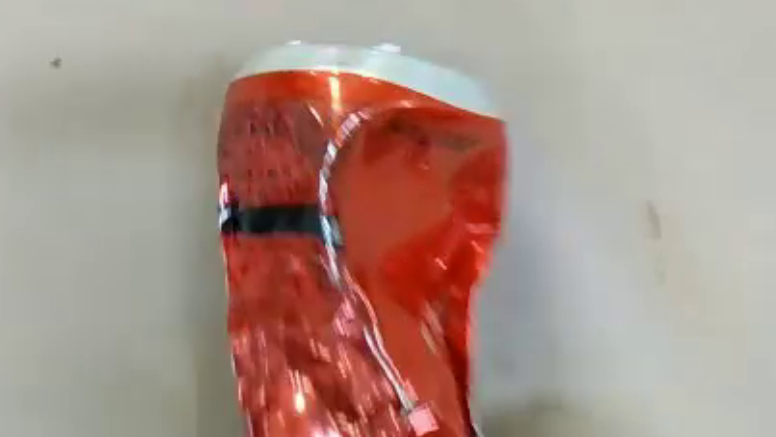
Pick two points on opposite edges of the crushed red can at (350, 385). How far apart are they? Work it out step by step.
Real span ≈ 4.3 cm
Edge pixels: (238, 386), (469, 385)
Span in the image = √((469 − 238)² + (386 − 385)²) = 231 px
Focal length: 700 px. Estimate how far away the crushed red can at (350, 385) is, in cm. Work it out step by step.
Depth = focal length × real span ÷ span in the image = 700 × 4.3 ÷ 231 = 13.0 cm
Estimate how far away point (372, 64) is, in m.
0.11
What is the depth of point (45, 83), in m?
0.15
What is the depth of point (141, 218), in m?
0.16
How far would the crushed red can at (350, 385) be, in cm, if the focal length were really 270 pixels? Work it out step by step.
Depth = focal length × real span ÷ span in the image = 270 × 4.3 ÷ 231 = 5.0 cm
